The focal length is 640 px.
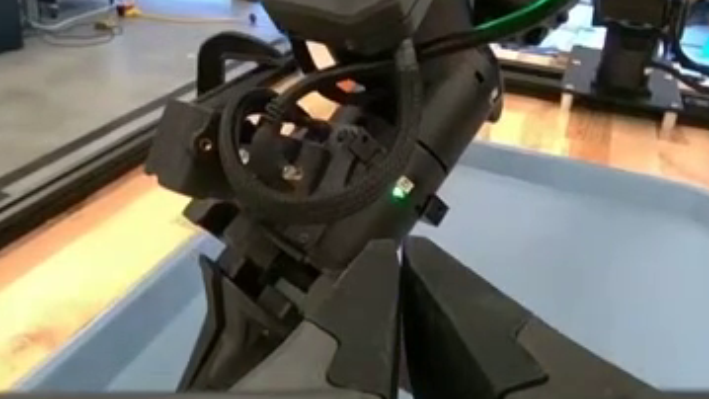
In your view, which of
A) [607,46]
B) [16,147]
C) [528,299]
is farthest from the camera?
[16,147]

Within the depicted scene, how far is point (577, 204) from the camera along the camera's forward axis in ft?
1.686

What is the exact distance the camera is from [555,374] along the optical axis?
0.063 meters

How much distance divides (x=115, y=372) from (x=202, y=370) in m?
0.084

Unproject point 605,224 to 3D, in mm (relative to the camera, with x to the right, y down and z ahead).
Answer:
(189, 18, 489)

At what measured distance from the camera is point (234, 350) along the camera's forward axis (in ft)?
0.825

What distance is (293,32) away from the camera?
0.212 meters

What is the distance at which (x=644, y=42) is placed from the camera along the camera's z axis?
683 mm

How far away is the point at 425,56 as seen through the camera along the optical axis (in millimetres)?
223

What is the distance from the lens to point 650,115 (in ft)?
2.267

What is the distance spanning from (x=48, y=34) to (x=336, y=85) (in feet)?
11.421

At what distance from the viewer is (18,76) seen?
270.7 centimetres

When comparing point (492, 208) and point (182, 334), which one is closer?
point (182, 334)

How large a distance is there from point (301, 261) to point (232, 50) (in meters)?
0.510

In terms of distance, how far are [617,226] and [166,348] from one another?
1.111 feet

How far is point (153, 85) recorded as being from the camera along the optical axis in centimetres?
272.8

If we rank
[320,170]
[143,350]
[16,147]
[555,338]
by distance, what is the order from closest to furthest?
[555,338], [320,170], [143,350], [16,147]

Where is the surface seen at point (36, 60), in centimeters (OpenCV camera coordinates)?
(-148.3, -64.9, 289.6)

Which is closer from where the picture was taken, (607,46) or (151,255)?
(151,255)

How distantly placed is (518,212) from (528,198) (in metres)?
0.027

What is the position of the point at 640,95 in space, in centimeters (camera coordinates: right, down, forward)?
(31.2, -11.4, 69.8)

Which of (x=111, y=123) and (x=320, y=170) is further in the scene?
(x=111, y=123)

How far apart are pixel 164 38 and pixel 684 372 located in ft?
10.893
